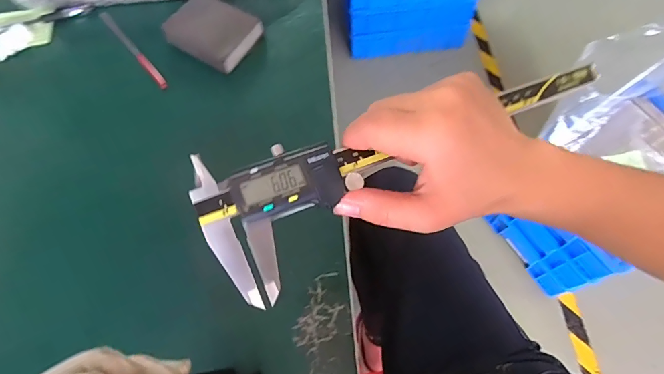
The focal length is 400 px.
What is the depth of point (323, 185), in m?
0.238
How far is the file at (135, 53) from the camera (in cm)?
48.6
